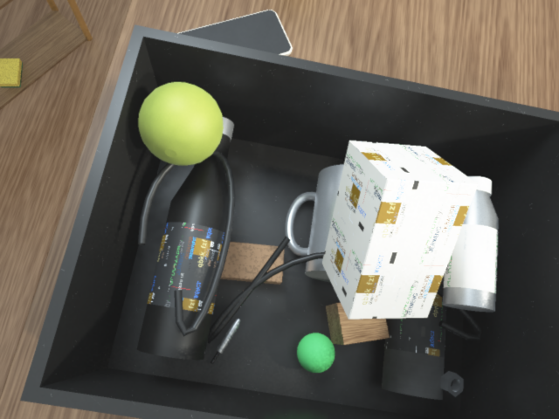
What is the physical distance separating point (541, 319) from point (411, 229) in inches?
6.78

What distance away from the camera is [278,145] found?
53.2cm

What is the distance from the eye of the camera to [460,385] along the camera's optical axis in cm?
42.4

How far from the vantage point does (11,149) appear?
1.339m

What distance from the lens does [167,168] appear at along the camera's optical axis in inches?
15.70

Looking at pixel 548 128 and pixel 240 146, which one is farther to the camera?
pixel 240 146

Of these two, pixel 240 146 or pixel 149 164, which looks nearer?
pixel 149 164

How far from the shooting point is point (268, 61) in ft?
1.231

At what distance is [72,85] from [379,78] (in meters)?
1.321

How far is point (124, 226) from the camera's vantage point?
416mm

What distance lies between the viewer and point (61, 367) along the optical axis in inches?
12.59

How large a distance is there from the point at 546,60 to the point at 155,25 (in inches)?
21.63

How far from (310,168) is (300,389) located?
254mm

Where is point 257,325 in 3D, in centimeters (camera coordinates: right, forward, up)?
(-2.4, 47.5, -12.7)

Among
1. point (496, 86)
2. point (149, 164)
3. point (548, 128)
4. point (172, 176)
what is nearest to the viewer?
point (548, 128)

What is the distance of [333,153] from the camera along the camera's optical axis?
0.529m

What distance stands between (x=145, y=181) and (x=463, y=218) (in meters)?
0.317

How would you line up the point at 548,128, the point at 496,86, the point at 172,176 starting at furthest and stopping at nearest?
the point at 496,86 → the point at 172,176 → the point at 548,128

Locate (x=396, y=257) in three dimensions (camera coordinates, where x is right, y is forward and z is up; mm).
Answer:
(85, 314, -35)

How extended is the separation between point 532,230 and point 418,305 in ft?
0.512

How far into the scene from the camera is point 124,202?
402 mm

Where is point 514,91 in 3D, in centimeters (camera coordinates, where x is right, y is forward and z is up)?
(32.7, 60.3, 16.5)
